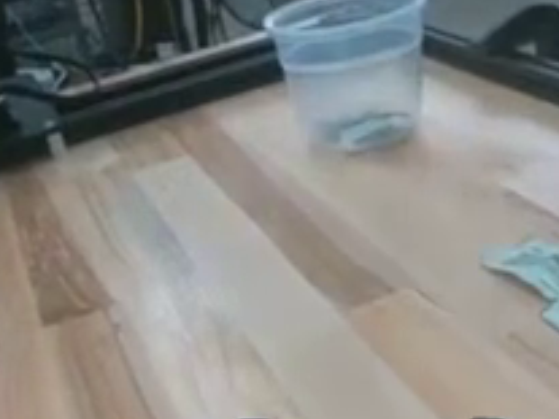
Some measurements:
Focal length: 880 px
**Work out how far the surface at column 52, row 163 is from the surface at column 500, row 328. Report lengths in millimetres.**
about 432 mm

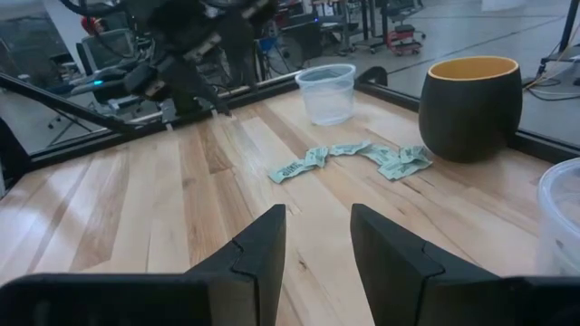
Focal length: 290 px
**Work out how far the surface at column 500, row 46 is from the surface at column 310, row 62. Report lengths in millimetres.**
about 2140 mm

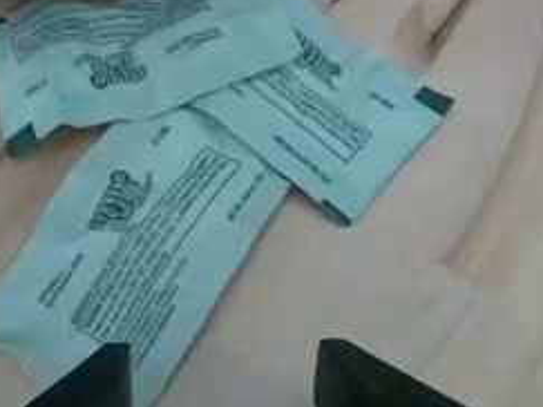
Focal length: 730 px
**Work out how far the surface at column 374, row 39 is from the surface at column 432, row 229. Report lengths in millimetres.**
about 42 mm

